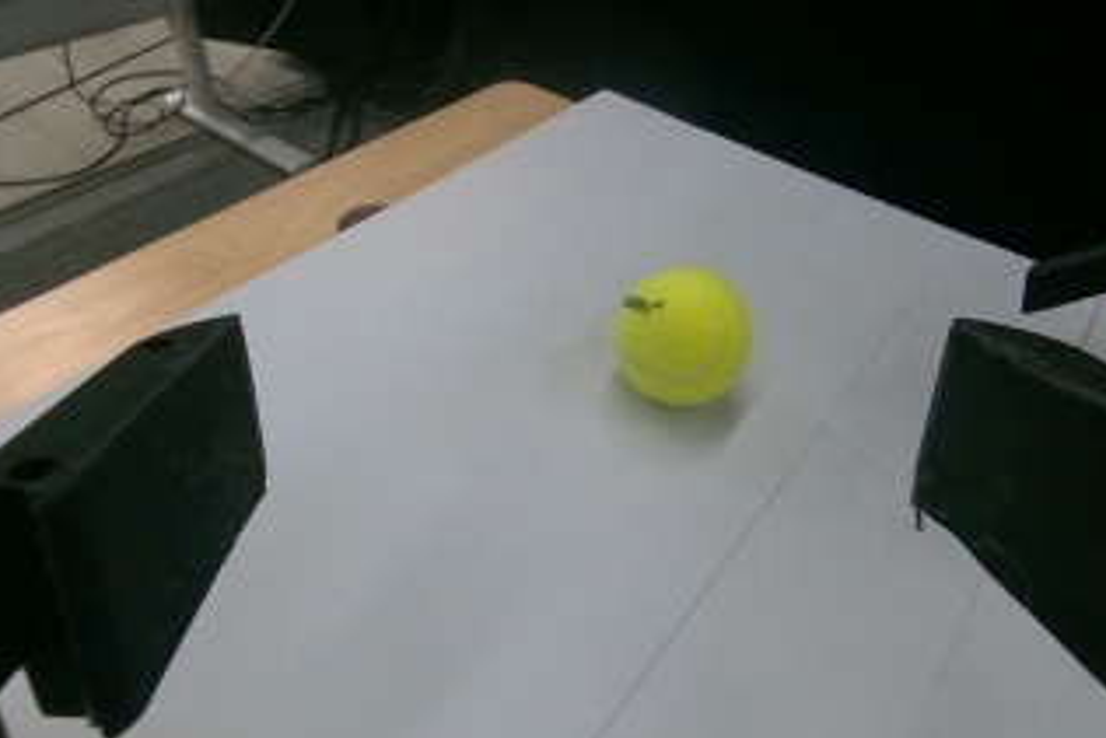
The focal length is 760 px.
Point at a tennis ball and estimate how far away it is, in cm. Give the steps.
Pixel: (684, 323)
Edges: (614, 335), (750, 335)
Apparent span = 750 − 614 = 136 px
Physical span ≈ 6.3 cm
Depth = focal length × physical span ÷ apparent span = 760 × 6.3 ÷ 136 = 35.2 cm
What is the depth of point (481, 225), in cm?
48.6
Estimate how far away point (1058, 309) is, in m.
0.469
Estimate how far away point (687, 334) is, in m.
0.344
